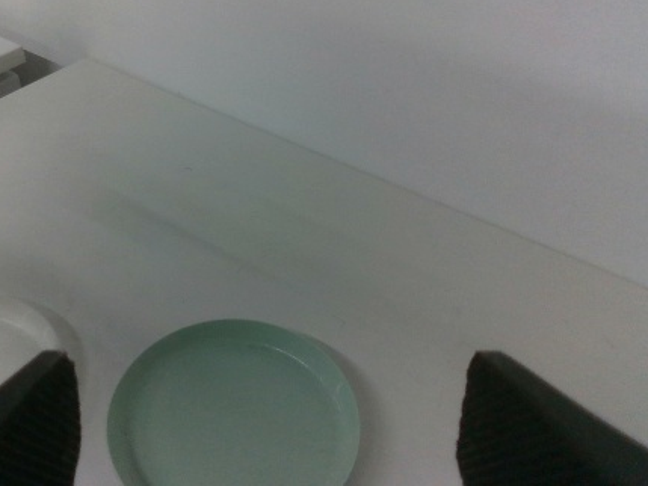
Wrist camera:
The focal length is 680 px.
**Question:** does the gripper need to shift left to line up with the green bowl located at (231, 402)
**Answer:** Yes.

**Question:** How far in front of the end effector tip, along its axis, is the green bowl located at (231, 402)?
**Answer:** The axial distance from the jaws to the green bowl located at (231, 402) is 13.7in.

